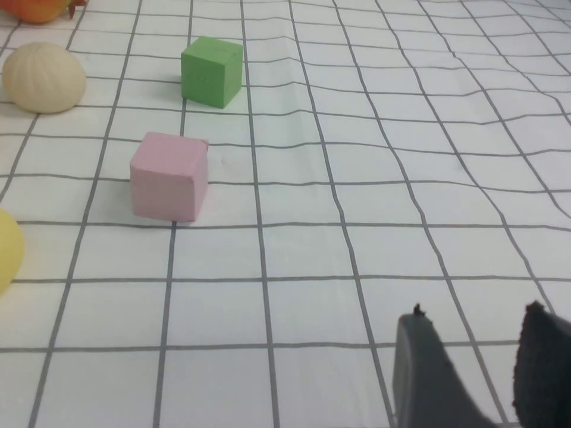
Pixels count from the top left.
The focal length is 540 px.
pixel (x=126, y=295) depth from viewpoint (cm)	25.9
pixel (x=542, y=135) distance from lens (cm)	38.4
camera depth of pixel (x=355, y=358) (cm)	24.4
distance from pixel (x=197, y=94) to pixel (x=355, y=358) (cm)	23.0
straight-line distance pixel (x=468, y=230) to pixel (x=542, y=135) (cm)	12.4
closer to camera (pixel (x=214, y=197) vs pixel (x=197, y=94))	pixel (x=214, y=197)
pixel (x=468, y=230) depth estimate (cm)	30.9
